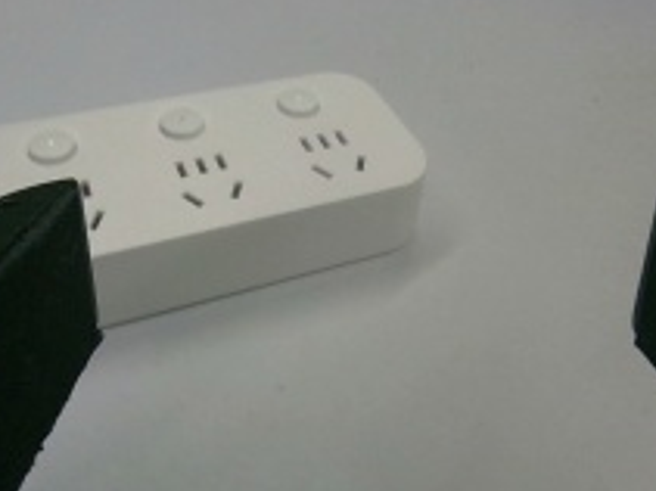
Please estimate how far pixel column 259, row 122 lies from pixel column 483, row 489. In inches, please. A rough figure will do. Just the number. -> 5
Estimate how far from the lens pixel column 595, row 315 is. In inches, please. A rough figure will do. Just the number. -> 9
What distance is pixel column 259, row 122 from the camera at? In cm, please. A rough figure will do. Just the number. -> 23
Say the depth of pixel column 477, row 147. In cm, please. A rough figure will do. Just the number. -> 28
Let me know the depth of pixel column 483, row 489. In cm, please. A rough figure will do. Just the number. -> 18
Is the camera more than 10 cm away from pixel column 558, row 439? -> Yes
